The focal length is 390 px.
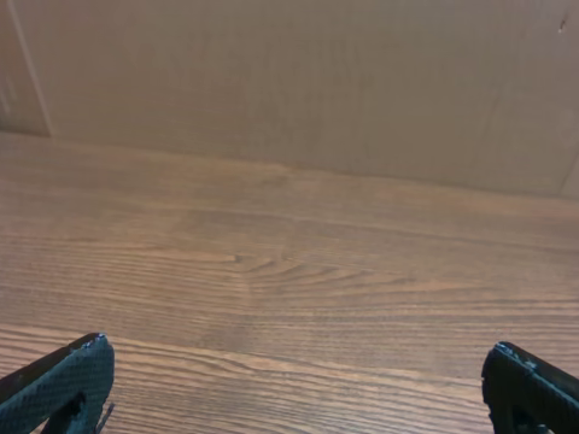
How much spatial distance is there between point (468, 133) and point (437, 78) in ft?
0.32

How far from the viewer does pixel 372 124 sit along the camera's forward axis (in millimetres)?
571

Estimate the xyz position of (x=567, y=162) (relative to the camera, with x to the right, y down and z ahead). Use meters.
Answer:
(0.419, -0.083, 0.572)

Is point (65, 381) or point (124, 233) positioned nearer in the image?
point (65, 381)

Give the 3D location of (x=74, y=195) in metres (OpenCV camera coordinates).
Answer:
(-0.263, -0.026, 0.486)

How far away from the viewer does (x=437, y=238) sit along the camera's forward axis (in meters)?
0.47

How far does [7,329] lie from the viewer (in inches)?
11.92

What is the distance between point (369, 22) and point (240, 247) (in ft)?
1.08

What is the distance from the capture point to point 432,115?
1.818 ft

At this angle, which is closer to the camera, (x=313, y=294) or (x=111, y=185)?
(x=313, y=294)

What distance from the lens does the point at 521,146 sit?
56.6 centimetres

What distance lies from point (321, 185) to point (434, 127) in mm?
185

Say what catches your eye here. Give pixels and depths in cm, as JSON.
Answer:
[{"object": "brown cardboard wall", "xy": [313, 83], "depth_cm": 54.6}]

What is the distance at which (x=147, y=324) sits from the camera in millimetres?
318

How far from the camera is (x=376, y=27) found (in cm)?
49.8

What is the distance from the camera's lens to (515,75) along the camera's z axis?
512 millimetres

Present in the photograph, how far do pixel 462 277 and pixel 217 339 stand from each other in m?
0.26

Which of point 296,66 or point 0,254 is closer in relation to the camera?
point 0,254
